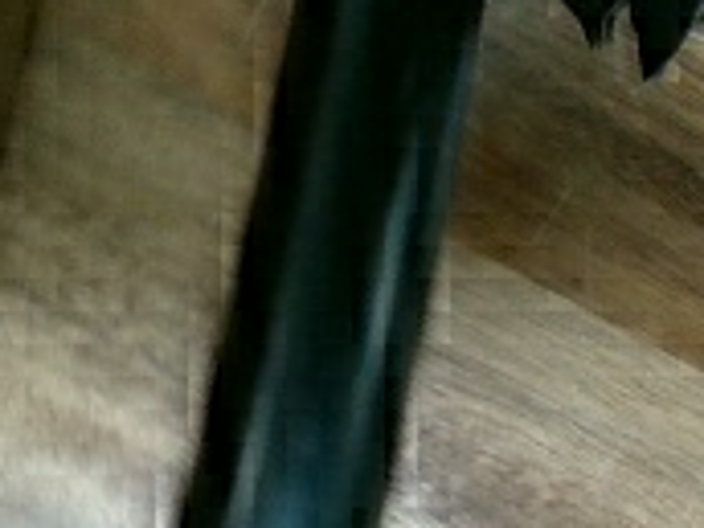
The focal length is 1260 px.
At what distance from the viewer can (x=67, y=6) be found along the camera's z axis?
0.21 metres

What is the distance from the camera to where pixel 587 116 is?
0.706ft

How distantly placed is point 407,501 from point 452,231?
0.04 m

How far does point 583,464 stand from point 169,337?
69 millimetres

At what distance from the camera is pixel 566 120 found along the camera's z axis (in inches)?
8.44

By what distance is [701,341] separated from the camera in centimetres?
20.9

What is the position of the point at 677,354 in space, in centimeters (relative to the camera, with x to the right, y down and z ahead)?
(5.4, 1.5, 20.8)

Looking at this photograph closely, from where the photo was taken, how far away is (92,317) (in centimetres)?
19.6

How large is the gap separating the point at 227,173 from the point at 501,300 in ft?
0.16

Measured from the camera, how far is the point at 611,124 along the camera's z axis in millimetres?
215

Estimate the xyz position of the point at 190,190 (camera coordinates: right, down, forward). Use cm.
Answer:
(-2.6, -1.2, 20.3)

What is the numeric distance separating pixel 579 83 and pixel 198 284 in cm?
7.4

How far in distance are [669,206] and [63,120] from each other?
0.332 ft

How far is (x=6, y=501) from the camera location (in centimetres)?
18.9

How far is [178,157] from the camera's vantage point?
20.4cm

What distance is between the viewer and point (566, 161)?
21.3 cm

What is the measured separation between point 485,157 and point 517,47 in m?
0.02

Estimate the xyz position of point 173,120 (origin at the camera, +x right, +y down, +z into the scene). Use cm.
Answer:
(-2.9, -2.3, 20.5)
